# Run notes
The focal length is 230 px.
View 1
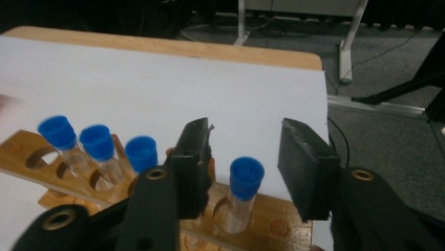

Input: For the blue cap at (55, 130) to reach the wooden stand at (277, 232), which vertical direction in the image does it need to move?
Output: Down.
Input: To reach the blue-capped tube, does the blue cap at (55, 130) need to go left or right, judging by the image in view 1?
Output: Right.
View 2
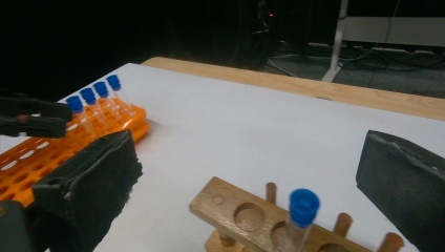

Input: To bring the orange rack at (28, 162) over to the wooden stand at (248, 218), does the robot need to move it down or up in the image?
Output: Down.
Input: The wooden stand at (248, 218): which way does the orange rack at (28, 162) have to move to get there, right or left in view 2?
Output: Right.
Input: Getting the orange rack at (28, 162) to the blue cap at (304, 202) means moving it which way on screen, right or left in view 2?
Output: Right.
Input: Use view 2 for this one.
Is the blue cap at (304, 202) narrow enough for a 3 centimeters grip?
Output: Yes.
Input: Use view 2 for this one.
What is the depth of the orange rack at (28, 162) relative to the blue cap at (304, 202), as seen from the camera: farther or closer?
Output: Farther.
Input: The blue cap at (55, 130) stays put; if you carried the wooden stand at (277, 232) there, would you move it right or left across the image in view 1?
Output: Left.
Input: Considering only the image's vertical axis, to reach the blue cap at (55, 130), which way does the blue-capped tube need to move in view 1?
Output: Up.
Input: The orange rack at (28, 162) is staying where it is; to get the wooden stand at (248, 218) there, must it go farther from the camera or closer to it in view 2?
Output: Farther.
